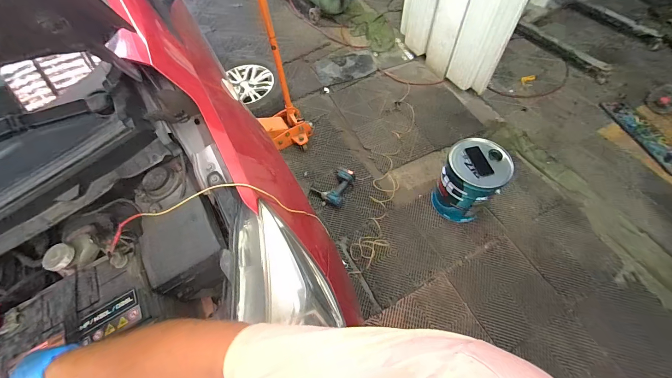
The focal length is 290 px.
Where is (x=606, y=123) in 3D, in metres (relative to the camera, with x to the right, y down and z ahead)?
(1.763, -0.428, 1.897)

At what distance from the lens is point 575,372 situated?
3.991 feet

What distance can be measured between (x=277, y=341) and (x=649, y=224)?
1.948 metres

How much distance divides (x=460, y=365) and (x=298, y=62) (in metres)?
2.520

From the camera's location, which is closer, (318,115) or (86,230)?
(86,230)

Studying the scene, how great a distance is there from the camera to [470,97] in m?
2.102

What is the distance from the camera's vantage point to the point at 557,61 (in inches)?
84.64

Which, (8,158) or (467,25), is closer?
(8,158)

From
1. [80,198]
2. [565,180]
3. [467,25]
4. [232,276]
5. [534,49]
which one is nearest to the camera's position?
[232,276]

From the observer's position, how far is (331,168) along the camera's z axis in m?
1.831

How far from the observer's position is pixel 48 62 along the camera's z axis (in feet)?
3.665

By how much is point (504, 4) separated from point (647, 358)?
1.780 meters

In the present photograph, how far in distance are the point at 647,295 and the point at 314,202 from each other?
1.591 meters

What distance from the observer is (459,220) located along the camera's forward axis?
156.9 cm

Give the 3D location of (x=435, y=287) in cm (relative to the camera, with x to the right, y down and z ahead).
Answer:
(49.3, 48.6, 144.0)

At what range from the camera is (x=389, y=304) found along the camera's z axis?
1.416 metres

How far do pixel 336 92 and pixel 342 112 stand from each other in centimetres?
21.2

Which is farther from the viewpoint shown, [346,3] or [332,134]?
[346,3]

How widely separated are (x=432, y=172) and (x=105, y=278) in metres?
1.622

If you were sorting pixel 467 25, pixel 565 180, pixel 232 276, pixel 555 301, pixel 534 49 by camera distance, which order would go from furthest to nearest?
pixel 534 49 > pixel 467 25 > pixel 565 180 > pixel 555 301 > pixel 232 276

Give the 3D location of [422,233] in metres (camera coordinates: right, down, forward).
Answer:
(0.478, 0.246, 1.611)

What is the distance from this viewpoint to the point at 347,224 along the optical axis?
165.4 cm

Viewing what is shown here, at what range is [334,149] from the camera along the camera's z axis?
1914mm
